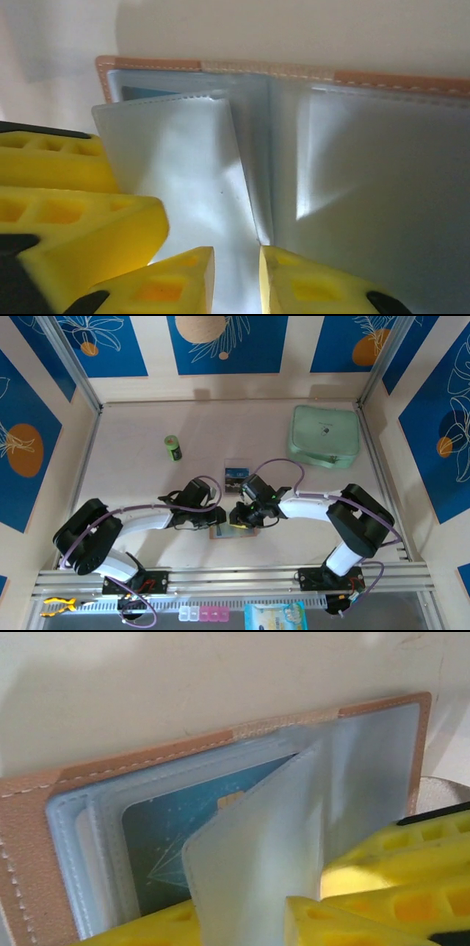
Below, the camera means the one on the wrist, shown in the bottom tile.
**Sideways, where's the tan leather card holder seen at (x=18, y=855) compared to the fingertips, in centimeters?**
Left by 4.4 centimeters

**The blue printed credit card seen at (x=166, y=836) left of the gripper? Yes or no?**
Yes

